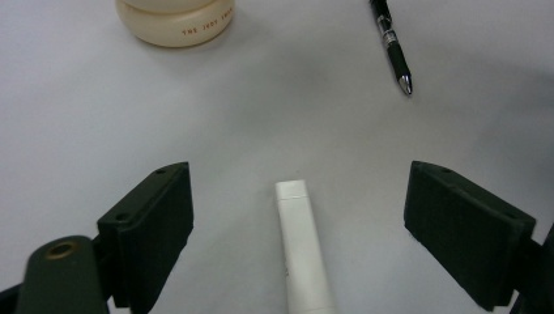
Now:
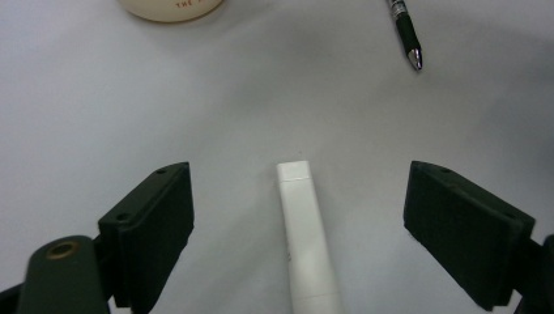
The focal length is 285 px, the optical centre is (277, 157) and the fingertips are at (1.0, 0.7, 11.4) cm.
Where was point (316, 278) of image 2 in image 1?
[312, 291]
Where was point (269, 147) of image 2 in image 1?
[268, 166]
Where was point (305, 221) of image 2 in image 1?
[302, 237]
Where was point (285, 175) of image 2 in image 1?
[283, 194]
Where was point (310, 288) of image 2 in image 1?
[307, 301]
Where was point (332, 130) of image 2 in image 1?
[328, 151]
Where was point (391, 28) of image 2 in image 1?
[383, 55]
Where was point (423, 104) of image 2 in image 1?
[414, 126]
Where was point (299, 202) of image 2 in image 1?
[297, 219]
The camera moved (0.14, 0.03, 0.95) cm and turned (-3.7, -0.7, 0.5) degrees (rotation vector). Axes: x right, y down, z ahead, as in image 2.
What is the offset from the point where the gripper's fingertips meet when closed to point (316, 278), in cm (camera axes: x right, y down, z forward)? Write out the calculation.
Same point in image 1: (312, 291)
Lens distortion: small
Corrected for the turn = (312, 291) rotated by (3.7, 0.7, -0.5) degrees = (316, 269)
Parallax in y = 269 − 278 = -9 px, too small to triangulate
Depth by eye ≈ 13.3 cm
Right of the camera = (x − centre x) × depth ÷ focal length = (316 − 277) × 13.3 ÷ 285 = 1.8 cm
Down from the camera = (y − centre y) × depth ÷ focal length = (278 − 157) × 13.3 ÷ 285 = 5.6 cm
Offset = (right, down, depth) − fingertips = (1.8, 5.6, 13.3) − (1.0, 0.7, 11.4) = (0.8, 4.9, 1.9) cm
Would the fingertips close on that exact spot? no
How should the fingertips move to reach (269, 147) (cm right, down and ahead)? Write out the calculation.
Same point in image 1: (268, 166)
Lens distortion: small
Corrected for the turn = (268, 166) rotated by (3.7, 0.7, -0.5) degrees = (271, 148)
Parallax in x = 271 − 269 = 2 px, too small to triangulate
Depth by eye ≈ 18.9 cm
Right of the camera = (x − centre x) × depth ÷ focal length = (269 − 277) × 18.9 ÷ 285 = -0.5 cm
Down from the camera = (y − centre y) × depth ÷ focal length = (147 − 157) × 18.9 ÷ 285 = -0.7 cm
Offset = (right, down, depth) − fingertips = (-0.5, -0.7, 18.9) − (1.0, 0.7, 11.4) = (-1.5, -1.4, 7.5) cm
Would the fingertips close on that exact spot? no
